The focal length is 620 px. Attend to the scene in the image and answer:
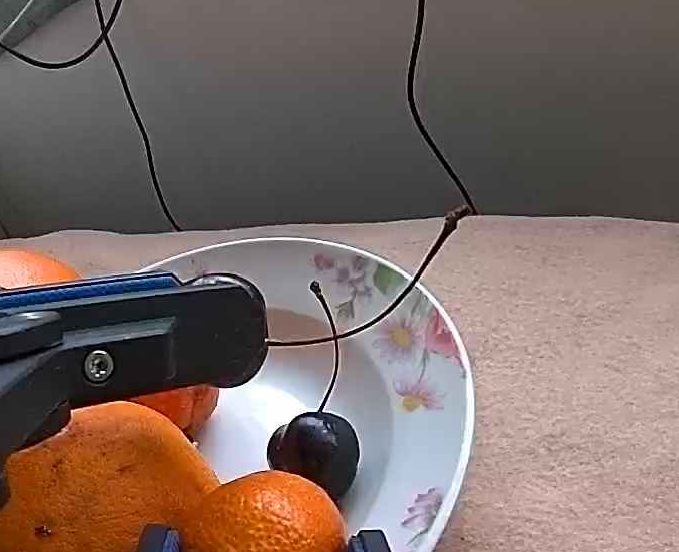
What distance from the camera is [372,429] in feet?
0.579

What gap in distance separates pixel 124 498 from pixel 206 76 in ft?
1.177

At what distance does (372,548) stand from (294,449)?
0.199 ft

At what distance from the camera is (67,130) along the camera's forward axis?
1.624 ft

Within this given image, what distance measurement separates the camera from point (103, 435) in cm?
13.6

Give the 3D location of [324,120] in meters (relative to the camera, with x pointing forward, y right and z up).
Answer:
(0.419, -0.008, 0.108)

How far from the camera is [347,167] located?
43.7 cm

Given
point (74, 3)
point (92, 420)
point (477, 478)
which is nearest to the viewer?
point (92, 420)

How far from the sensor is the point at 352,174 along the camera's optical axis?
43.9 centimetres

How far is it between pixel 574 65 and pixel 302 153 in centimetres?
20.0

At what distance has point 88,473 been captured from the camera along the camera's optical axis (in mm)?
125

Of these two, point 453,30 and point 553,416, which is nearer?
point 553,416

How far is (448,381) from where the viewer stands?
164mm

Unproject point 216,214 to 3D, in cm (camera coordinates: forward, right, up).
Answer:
(50.0, -9.9, 5.2)

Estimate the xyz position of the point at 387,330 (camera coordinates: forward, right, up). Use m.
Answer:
(0.196, 0.015, -0.017)

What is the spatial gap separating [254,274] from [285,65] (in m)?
0.221

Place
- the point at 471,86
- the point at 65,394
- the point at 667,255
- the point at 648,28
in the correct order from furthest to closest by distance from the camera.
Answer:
the point at 471,86, the point at 648,28, the point at 667,255, the point at 65,394

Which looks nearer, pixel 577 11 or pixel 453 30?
pixel 577 11

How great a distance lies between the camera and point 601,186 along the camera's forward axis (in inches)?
15.16

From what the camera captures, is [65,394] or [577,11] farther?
[577,11]

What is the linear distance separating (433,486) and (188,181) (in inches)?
15.60

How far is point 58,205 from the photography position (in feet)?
1.839

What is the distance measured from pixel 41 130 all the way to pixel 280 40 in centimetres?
25.5
